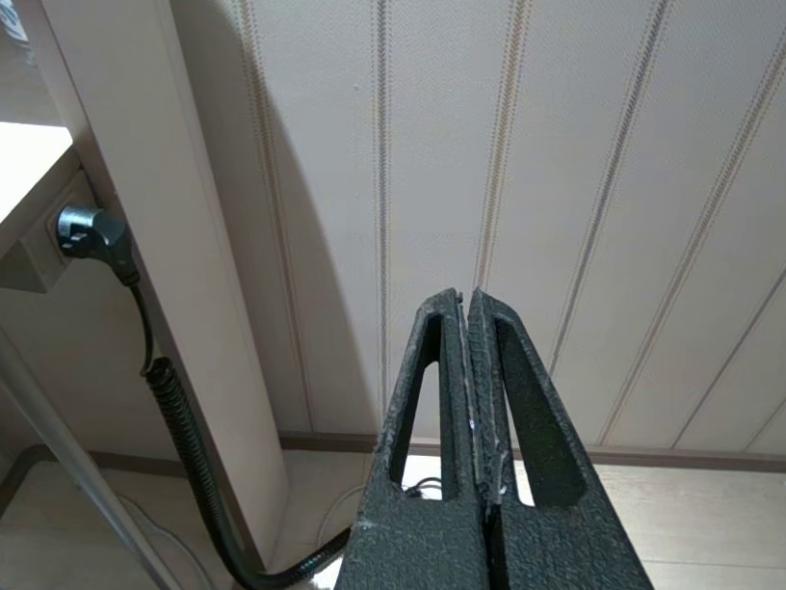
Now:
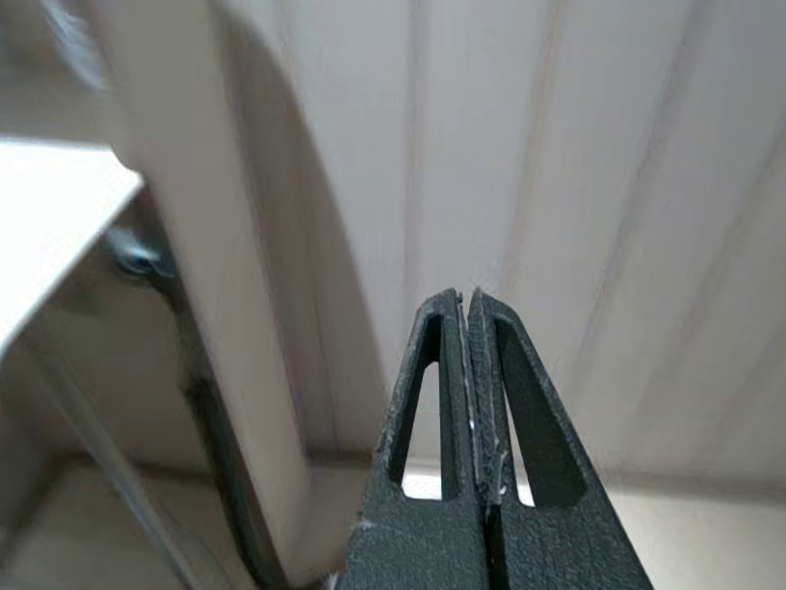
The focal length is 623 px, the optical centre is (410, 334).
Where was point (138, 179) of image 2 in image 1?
[76, 140]
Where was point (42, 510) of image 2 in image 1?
[7, 508]
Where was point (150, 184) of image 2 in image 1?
[91, 146]
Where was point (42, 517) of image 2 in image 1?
[8, 515]
